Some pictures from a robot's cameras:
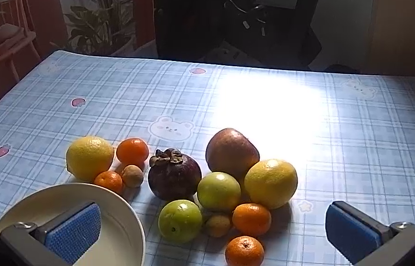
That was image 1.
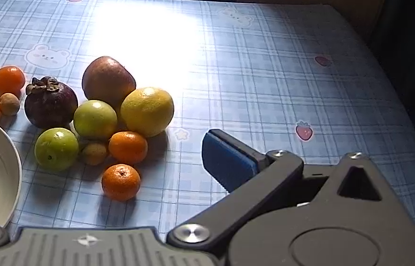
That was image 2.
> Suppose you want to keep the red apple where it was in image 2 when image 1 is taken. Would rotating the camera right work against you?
no
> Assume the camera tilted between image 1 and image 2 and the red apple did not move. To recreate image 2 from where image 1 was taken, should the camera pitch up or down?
down
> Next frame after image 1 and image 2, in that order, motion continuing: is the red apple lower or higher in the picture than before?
higher
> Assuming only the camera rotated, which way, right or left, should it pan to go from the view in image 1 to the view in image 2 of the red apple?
right
